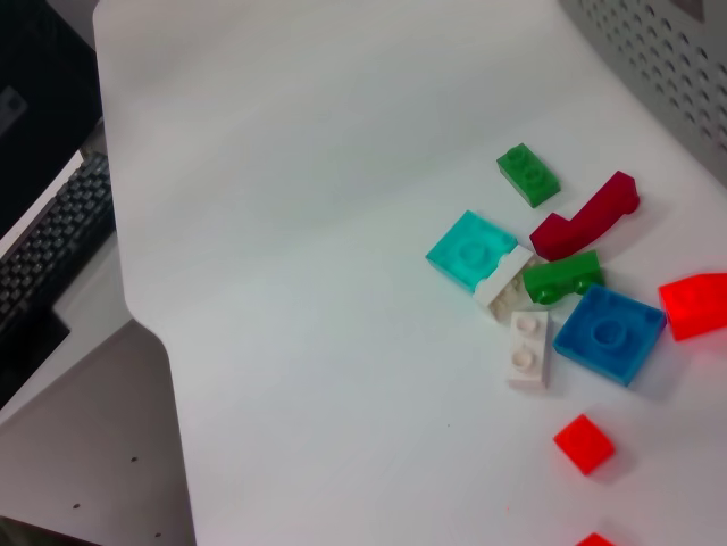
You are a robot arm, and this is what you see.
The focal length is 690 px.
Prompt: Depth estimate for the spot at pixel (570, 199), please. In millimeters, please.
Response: About 328 mm

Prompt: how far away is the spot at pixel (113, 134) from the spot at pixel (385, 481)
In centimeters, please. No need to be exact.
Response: About 38 cm

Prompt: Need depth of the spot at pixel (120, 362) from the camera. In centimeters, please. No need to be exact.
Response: About 78 cm

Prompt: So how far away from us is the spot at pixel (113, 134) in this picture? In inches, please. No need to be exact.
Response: About 21 in

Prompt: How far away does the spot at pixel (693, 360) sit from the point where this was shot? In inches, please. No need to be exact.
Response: About 11 in

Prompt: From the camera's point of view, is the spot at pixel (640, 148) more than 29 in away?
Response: No

